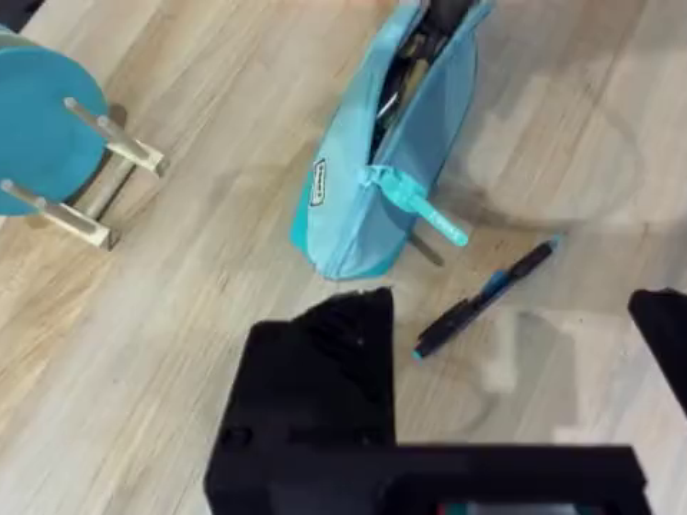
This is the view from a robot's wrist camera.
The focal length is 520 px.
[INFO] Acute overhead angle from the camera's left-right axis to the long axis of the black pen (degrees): 38
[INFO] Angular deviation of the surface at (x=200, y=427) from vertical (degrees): 90
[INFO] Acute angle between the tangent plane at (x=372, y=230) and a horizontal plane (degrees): 72
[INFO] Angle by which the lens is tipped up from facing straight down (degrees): 14
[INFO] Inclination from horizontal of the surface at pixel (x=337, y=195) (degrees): 63
